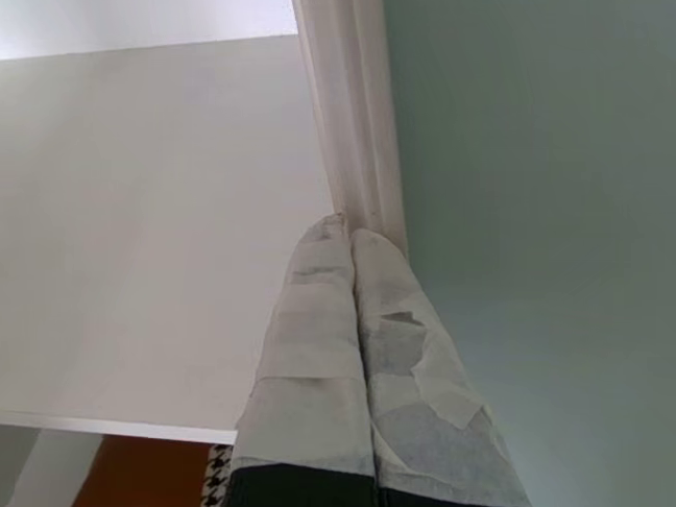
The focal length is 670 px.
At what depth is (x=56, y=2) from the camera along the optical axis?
73.5 centimetres

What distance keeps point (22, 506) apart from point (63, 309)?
0.540 m

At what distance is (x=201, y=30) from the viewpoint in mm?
745

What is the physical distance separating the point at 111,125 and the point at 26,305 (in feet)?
0.795

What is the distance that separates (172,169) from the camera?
61.7 cm

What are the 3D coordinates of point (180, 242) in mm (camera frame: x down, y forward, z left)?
(-9, 545, 130)

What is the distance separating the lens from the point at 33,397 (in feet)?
1.481

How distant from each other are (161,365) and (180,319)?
0.040 metres

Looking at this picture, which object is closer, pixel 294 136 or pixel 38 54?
pixel 294 136

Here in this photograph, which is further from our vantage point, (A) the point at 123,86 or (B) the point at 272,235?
(A) the point at 123,86

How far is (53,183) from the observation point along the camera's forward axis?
62.9 cm

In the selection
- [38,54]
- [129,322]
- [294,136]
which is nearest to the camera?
[129,322]

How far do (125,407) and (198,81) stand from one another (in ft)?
1.333

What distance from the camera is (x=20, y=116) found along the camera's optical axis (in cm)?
72.3

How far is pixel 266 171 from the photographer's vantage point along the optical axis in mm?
597

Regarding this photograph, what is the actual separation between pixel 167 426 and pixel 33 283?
0.640ft

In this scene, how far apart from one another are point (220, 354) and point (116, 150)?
29.2 cm

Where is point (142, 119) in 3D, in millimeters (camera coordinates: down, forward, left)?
(-138, 686, 203)

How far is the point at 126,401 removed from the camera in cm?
44.1

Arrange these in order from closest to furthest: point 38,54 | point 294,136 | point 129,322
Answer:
point 129,322 → point 294,136 → point 38,54

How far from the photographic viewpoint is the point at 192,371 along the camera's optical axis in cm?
45.2

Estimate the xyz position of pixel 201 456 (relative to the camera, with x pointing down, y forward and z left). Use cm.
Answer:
(23.6, 76.2, 15.9)
